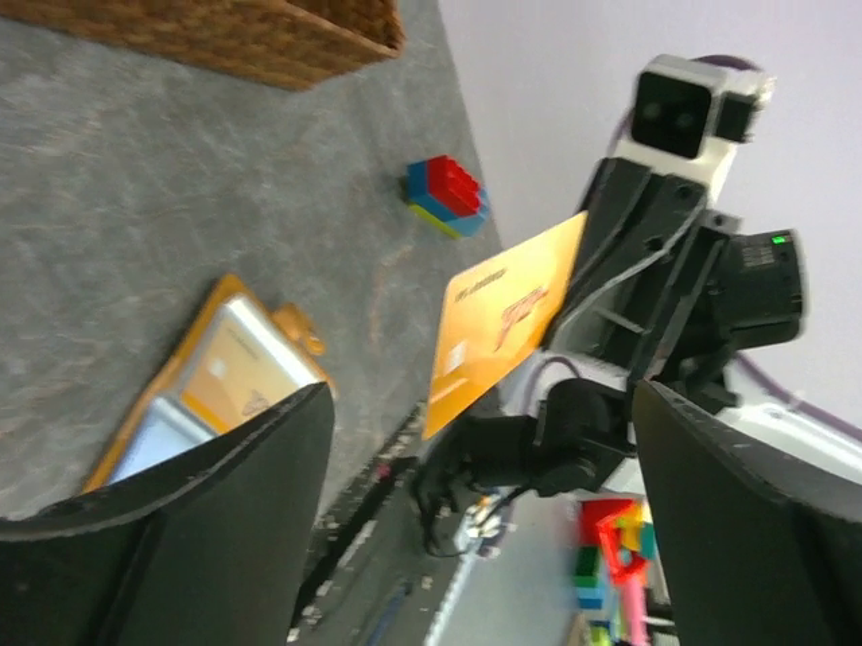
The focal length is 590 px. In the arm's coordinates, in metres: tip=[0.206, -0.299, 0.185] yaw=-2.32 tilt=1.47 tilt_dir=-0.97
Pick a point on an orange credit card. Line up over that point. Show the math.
Orange credit card: at (503, 295)
Spot straight below the gripper: (55, 462)
Gap right in the picture ≈ 0.011 m
Gap up in the picture ≈ 0.035 m
Picture right, in the arm's axes = (cos(yaw), sin(yaw)) = (cos(-2.32), sin(-2.32)) = (-0.681, -0.732)
Picture up, in the arm's axes = (-sin(yaw), cos(yaw)) = (0.732, -0.681)
Move = gap right × picture right + gap up × picture up = 0.011 × (-0.681, -0.732) + 0.035 × (0.732, -0.681) = (0.018, -0.032) m
New position = tip + move = (0.206, -0.299) + (0.018, -0.032) = (0.224, -0.331) m
Distance to move = √(0.018² + (-0.032)²) = 0.037 m
Already lined up (within 0.02 m)? 0.037 ≥ 0.02, so no
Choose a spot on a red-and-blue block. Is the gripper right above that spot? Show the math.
Red-and-blue block: at (446, 195)
Spot straight below the gripper: (55, 462)
Gap right in the picture ≈ 0.218 m
Gap up in the picture ≈ 0.267 m
Picture right, in the arm's axes = (cos(yaw), sin(yaw)) = (cos(-2.32), sin(-2.32)) = (-0.681, -0.732)
Picture up, in the arm's axes = (-sin(yaw), cos(yaw)) = (0.732, -0.681)
Move = gap right × picture right + gap up × picture up = 0.218 × (-0.681, -0.732) + 0.267 × (0.732, -0.681) = (0.047, -0.341) m
New position = tip + move = (0.206, -0.299) + (0.047, -0.341) = (0.253, -0.640) m
Distance to move = √(0.047² + (-0.341)²) = 0.344 m
Lined up (within 0.02 m)? 0.344 ≥ 0.02, so no
